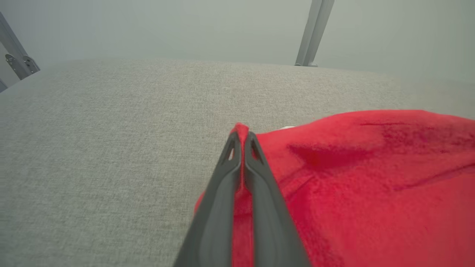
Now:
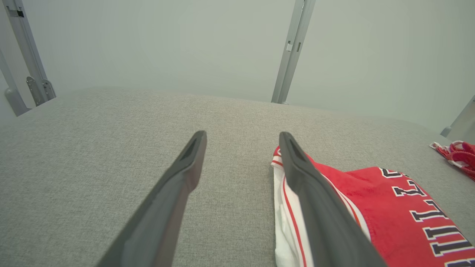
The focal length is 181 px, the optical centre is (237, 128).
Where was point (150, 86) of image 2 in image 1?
[146, 54]
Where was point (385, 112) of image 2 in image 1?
[435, 71]
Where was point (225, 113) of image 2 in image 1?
[249, 89]
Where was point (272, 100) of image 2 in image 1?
[297, 61]
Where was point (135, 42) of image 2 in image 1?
out of view
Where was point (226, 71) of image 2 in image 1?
[238, 26]
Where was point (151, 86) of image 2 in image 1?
[147, 53]
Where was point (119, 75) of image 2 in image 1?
[107, 42]
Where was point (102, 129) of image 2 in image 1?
[63, 134]
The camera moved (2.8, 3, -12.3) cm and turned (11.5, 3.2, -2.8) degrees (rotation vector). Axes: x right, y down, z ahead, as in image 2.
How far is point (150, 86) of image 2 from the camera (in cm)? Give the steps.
Match in image 1: (146, 54)
Lens distortion: small
With the camera's turn undone = (146, 54) rotated by (-11.5, -3.2, 2.8) degrees = (142, 88)
Shift in x = 142 − 150 = -8 px, too small to triangulate
Depth by eye ≈ 76.5 cm
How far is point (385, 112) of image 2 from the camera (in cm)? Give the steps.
Match in image 1: (435, 71)
Lens distortion: too large to triangulate
Depth by eye ≈ 88.0 cm
